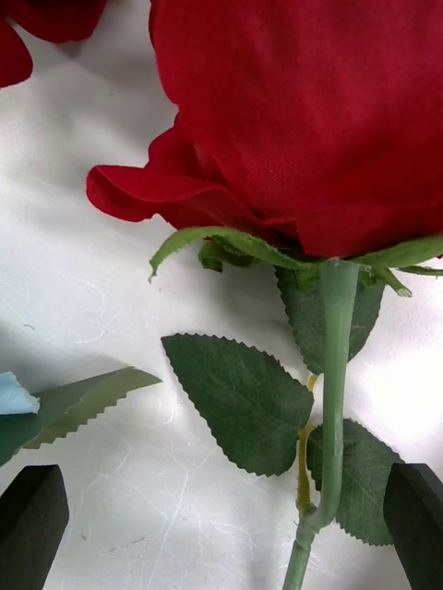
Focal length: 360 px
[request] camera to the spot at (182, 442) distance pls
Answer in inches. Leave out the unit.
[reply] 4.7
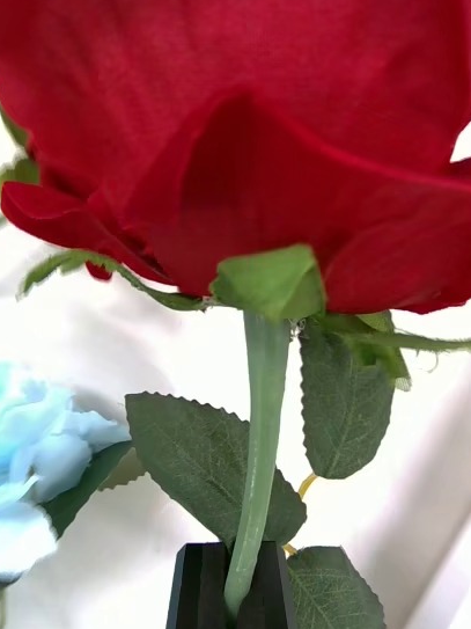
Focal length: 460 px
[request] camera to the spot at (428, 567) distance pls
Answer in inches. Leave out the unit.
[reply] 8.5
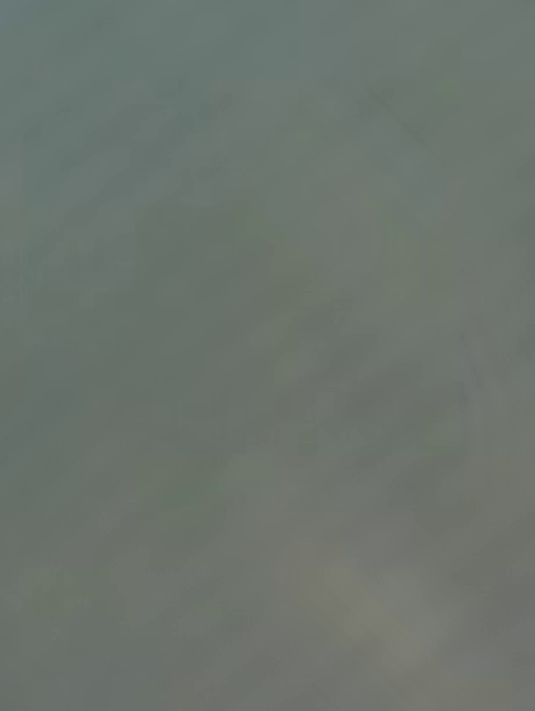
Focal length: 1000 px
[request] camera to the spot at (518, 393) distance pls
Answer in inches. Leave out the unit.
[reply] 5.2
